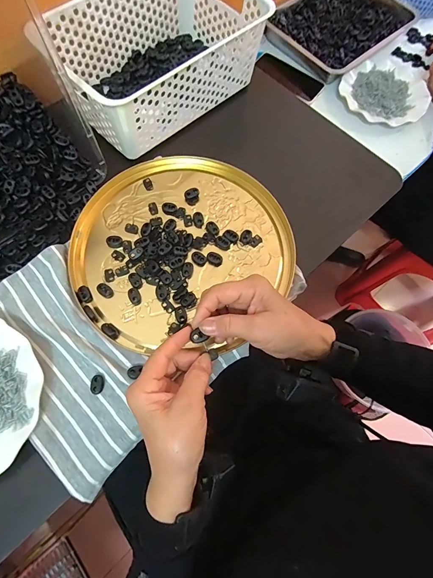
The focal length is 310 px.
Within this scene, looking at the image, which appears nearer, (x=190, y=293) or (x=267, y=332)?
(x=267, y=332)

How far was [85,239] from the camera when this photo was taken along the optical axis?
43.1 centimetres

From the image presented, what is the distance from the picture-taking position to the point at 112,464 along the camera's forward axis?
1.116 ft

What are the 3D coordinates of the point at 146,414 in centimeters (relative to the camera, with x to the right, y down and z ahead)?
(-6.0, 10.7, 26.3)

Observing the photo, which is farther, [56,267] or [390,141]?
[390,141]

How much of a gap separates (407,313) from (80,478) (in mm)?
1332

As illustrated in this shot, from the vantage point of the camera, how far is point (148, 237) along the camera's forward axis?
1.402 feet

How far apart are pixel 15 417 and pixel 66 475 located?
85 mm

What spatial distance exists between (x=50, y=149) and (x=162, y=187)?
0.535 feet

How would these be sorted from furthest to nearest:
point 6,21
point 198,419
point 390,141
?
point 390,141
point 6,21
point 198,419

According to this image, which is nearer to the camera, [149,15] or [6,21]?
[6,21]

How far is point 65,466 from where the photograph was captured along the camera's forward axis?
33.1cm

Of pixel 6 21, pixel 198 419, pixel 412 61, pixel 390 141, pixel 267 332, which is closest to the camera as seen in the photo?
pixel 198 419

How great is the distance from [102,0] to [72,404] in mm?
577

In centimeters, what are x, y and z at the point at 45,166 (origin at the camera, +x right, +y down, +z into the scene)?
(-24.0, -17.0, 43.2)

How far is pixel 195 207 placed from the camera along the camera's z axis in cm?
45.5

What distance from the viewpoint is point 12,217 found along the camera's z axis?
42.3 cm

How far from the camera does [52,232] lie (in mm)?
430

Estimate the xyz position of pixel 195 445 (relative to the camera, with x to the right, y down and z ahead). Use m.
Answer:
(-0.018, 0.131, 0.260)

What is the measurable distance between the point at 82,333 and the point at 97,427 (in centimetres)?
11.2

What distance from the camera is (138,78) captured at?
532 millimetres

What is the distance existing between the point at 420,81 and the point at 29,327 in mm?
920

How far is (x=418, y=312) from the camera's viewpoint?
4.183ft
